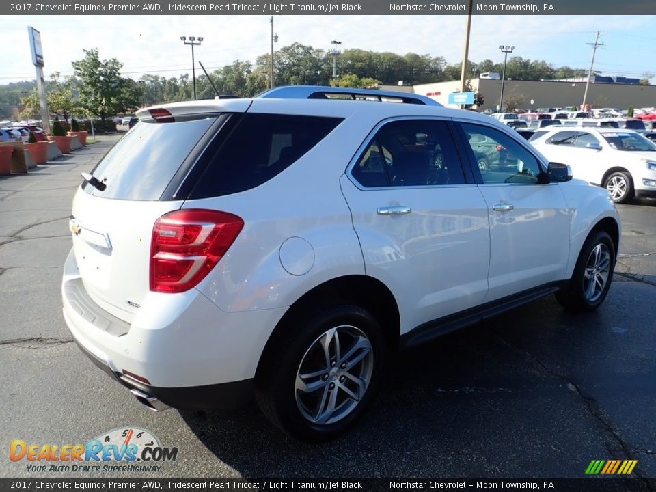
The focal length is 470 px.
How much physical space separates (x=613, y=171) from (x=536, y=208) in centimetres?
945

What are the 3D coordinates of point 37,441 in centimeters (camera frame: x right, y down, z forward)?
(-165, 111, 264)

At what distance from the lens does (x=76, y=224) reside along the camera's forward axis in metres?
2.74

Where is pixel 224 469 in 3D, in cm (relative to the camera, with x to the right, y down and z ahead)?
(-55, 117, 245)

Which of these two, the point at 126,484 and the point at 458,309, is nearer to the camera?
the point at 126,484

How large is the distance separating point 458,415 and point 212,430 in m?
1.50

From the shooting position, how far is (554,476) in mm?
2408

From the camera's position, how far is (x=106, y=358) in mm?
2293

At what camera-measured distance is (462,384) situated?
129 inches

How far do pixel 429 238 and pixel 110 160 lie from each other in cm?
202

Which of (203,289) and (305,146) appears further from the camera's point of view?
(305,146)

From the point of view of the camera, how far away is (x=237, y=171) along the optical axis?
7.36 ft

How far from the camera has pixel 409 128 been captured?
305cm

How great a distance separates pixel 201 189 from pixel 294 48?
3117 inches

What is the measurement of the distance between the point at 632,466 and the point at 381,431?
1.34 metres

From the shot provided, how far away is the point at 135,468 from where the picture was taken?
2.47 meters

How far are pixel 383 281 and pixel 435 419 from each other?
3.08 feet

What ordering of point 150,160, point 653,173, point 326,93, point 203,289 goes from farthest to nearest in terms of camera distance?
point 653,173 > point 326,93 > point 150,160 > point 203,289

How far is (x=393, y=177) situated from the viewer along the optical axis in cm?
285

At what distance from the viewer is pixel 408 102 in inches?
135

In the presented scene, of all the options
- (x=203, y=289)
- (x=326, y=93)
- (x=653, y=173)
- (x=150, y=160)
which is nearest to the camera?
(x=203, y=289)

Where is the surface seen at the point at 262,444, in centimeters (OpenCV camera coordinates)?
(-37, 113, 264)

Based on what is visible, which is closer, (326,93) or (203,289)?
(203,289)
